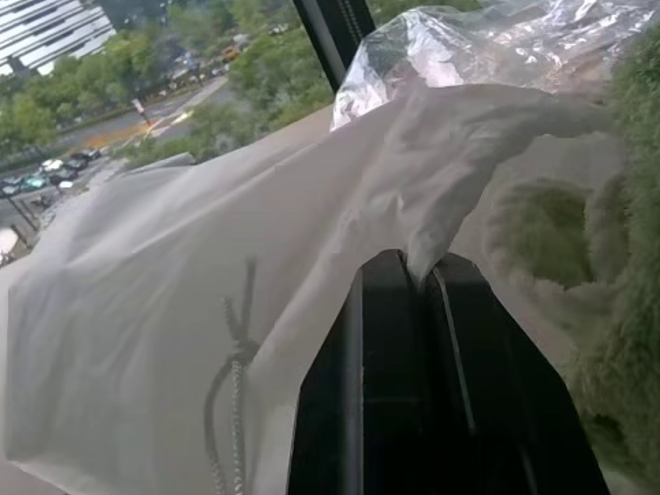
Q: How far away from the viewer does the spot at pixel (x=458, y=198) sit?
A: The spot at pixel (x=458, y=198) lies at roughly 0.099 meters from the camera.
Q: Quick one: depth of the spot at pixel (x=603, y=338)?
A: The spot at pixel (x=603, y=338) appears at a camera distance of 0.086 meters.
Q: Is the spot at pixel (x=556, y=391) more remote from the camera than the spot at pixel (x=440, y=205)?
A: No
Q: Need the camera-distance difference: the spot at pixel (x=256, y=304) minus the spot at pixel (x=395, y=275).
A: Along the viewing axis, the spot at pixel (x=256, y=304) lies beyond the spot at pixel (x=395, y=275) by 0.071 meters.
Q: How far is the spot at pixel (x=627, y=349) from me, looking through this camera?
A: From where the picture was taken, the spot at pixel (x=627, y=349) is about 0.081 meters away.
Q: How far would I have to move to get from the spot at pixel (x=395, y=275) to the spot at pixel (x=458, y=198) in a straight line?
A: The Euclidean distance from the spot at pixel (x=395, y=275) to the spot at pixel (x=458, y=198) measures 0.026 meters.
